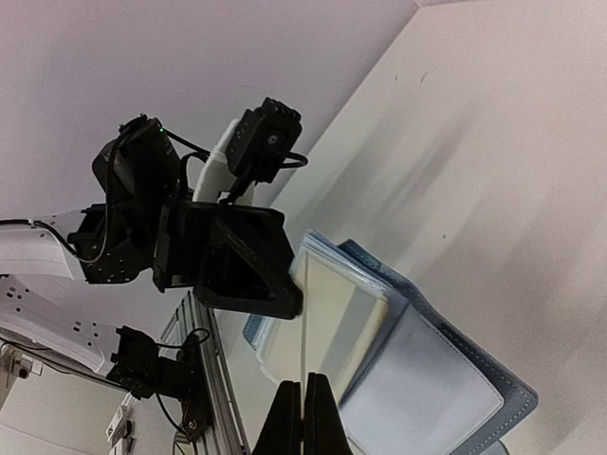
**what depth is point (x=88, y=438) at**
1.100 meters

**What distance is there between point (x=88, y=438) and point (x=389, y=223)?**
1.657 meters

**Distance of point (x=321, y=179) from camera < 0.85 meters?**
yes

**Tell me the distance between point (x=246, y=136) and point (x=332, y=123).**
0.385 meters

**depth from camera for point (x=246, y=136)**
0.203 meters

